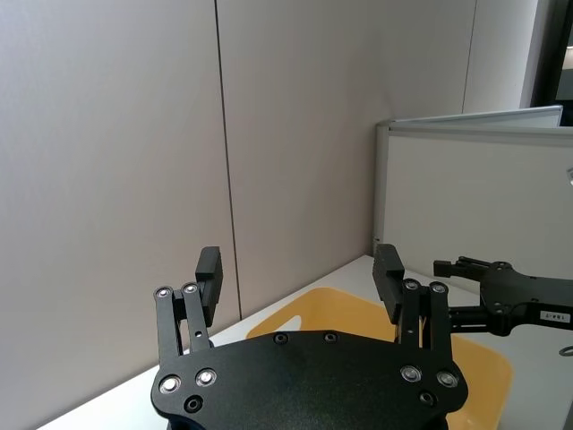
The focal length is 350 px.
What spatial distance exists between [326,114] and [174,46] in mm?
343

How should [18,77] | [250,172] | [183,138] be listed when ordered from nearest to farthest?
[18,77] → [183,138] → [250,172]

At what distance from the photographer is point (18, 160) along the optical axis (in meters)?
0.408

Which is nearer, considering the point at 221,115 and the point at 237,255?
the point at 221,115

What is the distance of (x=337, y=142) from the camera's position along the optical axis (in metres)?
0.785

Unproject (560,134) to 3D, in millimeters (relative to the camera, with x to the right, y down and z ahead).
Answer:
(464, -144, 594)

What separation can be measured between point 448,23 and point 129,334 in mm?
1056

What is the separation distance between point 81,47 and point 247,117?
0.261m

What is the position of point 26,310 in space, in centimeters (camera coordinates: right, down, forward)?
(-34.1, 11.9, 45.8)

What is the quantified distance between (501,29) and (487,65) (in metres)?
0.119

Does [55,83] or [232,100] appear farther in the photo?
[232,100]

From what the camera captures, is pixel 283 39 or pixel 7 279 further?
pixel 283 39

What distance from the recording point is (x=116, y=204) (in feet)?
1.647

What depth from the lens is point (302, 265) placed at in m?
0.830

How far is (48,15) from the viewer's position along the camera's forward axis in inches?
15.36

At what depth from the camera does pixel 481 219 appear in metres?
0.738

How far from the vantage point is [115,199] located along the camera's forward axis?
499mm

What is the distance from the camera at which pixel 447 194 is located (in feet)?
2.570

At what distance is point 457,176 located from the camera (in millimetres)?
753

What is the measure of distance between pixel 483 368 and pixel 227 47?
1.907ft

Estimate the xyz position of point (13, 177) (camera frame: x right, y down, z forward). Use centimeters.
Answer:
(-32.0, -4.9, 41.0)

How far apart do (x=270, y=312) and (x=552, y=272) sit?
0.556 meters

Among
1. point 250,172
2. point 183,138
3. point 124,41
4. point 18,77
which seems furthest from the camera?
point 250,172
